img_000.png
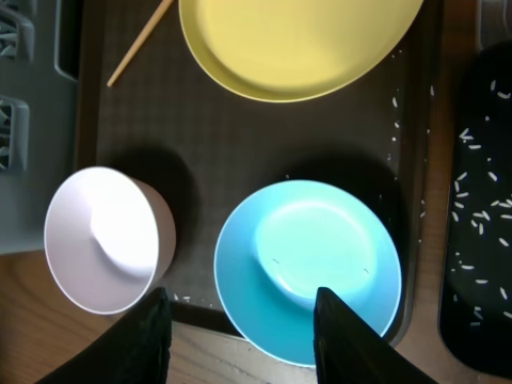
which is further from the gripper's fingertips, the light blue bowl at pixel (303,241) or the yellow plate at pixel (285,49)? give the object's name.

the yellow plate

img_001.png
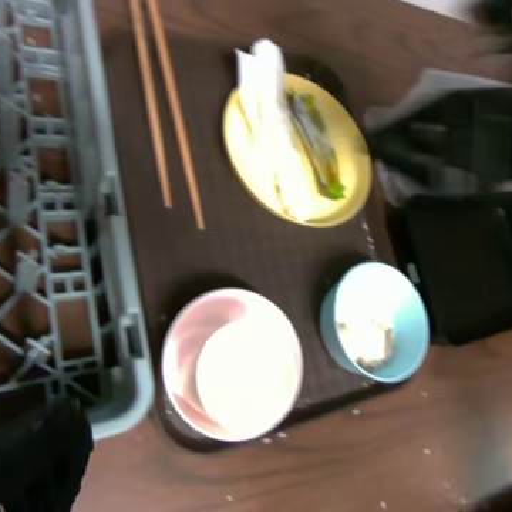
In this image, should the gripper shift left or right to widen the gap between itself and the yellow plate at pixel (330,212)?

left

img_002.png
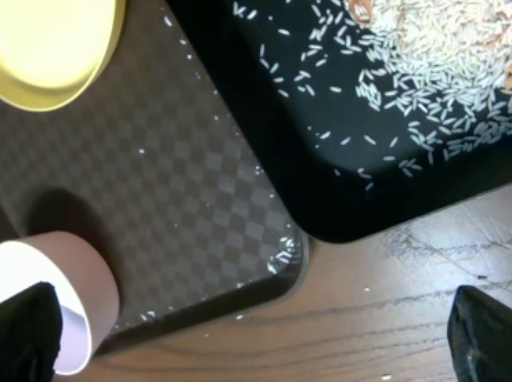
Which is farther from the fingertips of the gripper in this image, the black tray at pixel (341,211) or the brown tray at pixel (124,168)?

the brown tray

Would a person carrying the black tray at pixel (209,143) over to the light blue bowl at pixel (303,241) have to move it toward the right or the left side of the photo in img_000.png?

right

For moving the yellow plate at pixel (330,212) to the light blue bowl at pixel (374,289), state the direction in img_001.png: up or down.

down

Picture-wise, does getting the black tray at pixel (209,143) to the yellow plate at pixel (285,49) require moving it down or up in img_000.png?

up

